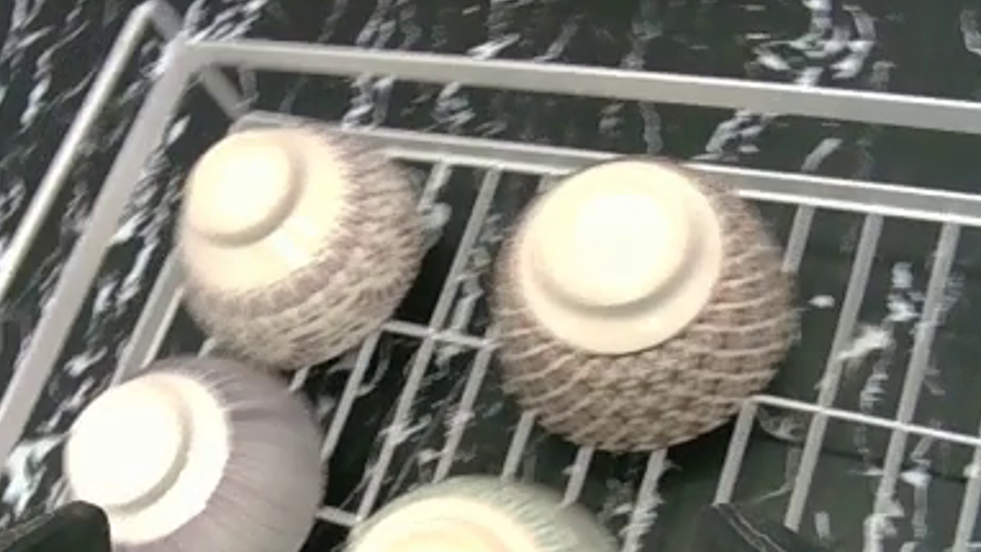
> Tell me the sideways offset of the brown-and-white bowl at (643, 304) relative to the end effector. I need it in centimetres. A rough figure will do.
right by 7 cm
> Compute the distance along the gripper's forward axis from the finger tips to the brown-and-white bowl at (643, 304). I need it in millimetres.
156 mm
